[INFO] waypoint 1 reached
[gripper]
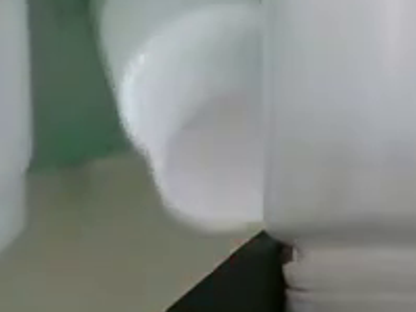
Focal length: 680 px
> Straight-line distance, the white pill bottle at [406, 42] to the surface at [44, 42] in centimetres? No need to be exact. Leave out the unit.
12
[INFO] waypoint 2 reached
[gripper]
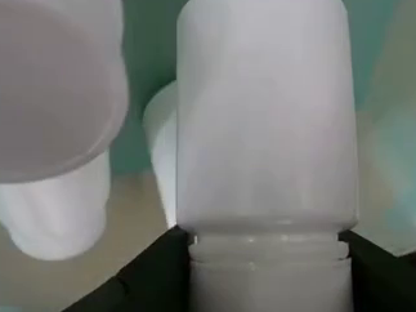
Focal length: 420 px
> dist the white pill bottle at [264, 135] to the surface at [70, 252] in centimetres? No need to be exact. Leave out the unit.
10
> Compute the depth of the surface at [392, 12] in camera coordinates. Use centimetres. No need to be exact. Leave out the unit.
16
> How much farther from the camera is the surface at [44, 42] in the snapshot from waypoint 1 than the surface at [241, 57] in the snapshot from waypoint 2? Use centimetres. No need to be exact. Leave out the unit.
10
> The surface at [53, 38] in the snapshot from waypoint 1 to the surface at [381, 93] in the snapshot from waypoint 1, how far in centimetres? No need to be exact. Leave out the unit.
12
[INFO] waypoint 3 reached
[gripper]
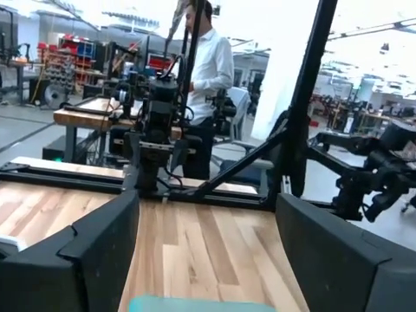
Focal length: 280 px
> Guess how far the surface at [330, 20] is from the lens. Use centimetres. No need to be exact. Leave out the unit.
68
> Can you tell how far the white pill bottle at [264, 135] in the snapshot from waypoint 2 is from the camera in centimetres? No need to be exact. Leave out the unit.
8
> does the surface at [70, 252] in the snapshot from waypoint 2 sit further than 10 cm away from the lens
Yes
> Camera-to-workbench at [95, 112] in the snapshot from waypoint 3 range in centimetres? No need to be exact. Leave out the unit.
189
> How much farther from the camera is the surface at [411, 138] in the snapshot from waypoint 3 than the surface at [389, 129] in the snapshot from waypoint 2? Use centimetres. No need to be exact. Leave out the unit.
55
